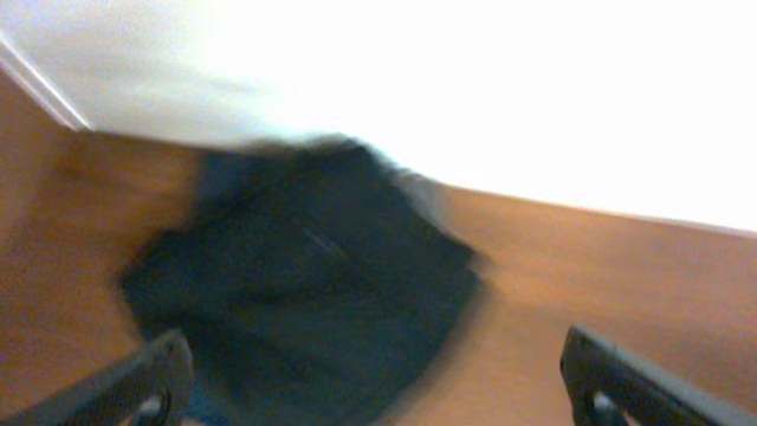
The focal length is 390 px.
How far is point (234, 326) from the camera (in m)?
0.37
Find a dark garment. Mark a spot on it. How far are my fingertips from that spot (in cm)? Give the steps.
Where the fingertips would meet: pixel (375, 350), depth ≈ 9.5 cm
Dark garment: pixel (311, 284), depth ≈ 39.8 cm
Ahead = object depth - fingertip depth = 39.8 - 9.5 = 30.3 cm
Right of the fingertips ≈ -6.9 cm
Down from the fingertips ≈ 3.9 cm
Distance = √(ahead² + right² + down²) = √(30.3² + (-6.9)² + 3.9²) = 31.3 cm
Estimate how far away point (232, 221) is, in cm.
43.0
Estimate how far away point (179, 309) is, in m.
0.37
